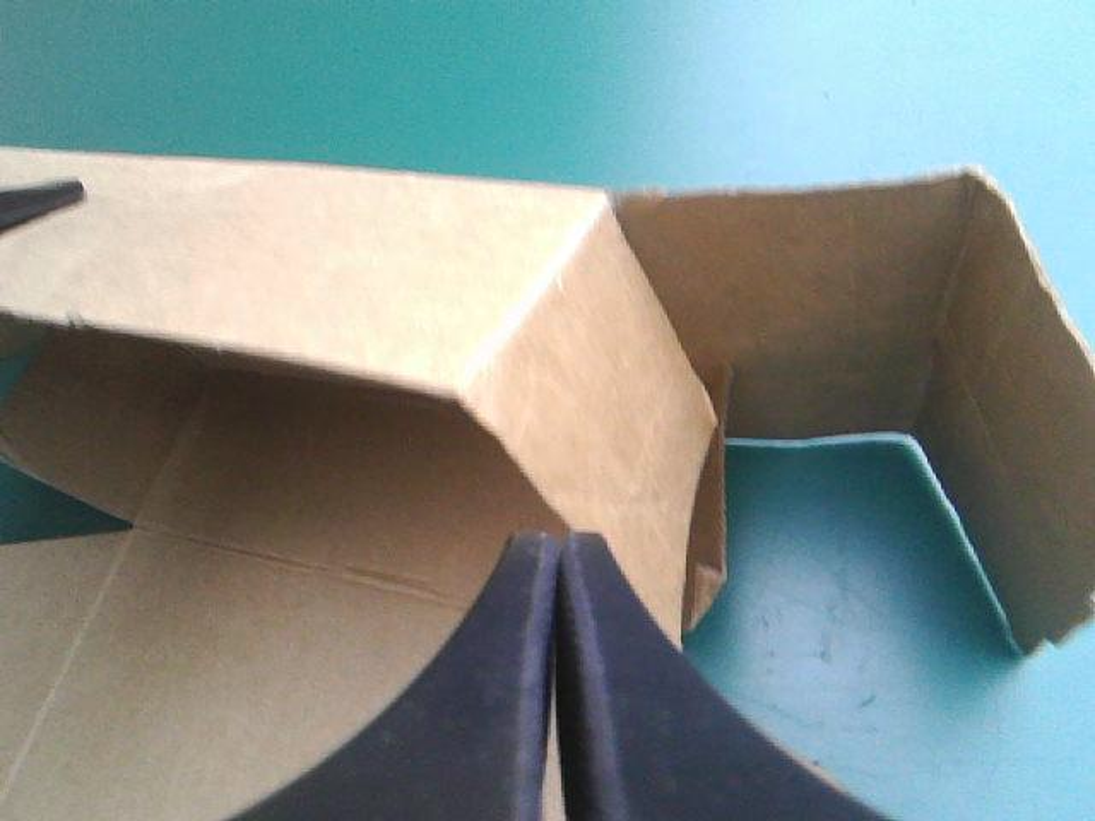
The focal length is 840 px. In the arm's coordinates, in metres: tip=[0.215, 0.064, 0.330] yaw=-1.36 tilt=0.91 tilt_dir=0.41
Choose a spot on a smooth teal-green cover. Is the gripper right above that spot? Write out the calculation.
Smooth teal-green cover: pixel (852, 637)
Where the gripper would land: (697, 762)
Offset right in the picture ≈ 0.064 m
Offset up in the picture ≈ 0.048 m
Picture right, in the arm's axes = (cos(yaw), sin(yaw)) = (cos(-1.36), sin(-1.36)) = (0.209, -0.978)
Picture up, in the arm's axes = (-sin(yaw), cos(yaw)) = (0.978, 0.209)
Move = offset right × picture right + offset up × picture up = 0.064 × (0.209, -0.978) + 0.048 × (0.978, 0.209) = (0.060, -0.053) m
Target = tip + move = (0.215, 0.064) + (0.060, -0.053) = (0.275, 0.011) m
Length of the move = √(0.060² + (-0.053)²) = 0.080 m
Lined up (within 0.02 m)? 0.080 ≥ 0.02, so no
